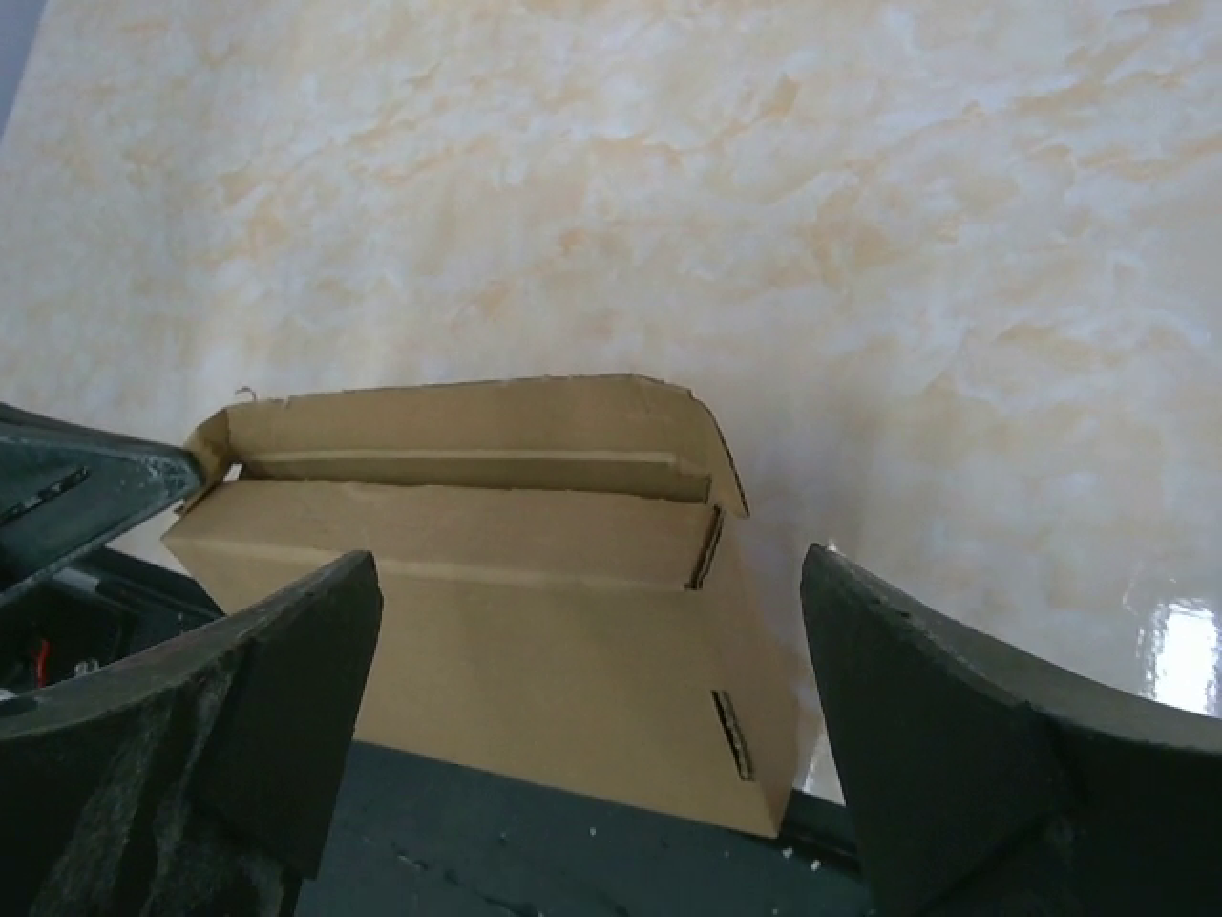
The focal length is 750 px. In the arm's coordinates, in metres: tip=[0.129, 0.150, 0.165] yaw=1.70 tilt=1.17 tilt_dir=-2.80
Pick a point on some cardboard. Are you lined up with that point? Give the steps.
Cardboard: at (579, 644)
Going straight down, the gripper lands at: (656, 581)
Offset right in the picture ≈ -0.029 m
Offset up in the picture ≈ -0.014 m
Picture right, in the arm's axes = (cos(yaw), sin(yaw)) = (cos(1.70), sin(1.70)) = (-0.129, 0.992)
Picture up, in the arm's axes = (-sin(yaw), cos(yaw)) = (-0.992, -0.129)
Move = offset right · picture right + offset up · picture up = -0.029 · (-0.129, 0.992) + (-0.014) · (-0.992, -0.129) = (0.018, -0.027) m
Goal = tip + move = (0.129, 0.150) + (0.018, -0.027) = (0.147, 0.123) m
Distance to move = √(0.018² + (-0.027)²) = 0.032 m
Lined up (within 0.02 m)? 0.032 ≥ 0.02, so no
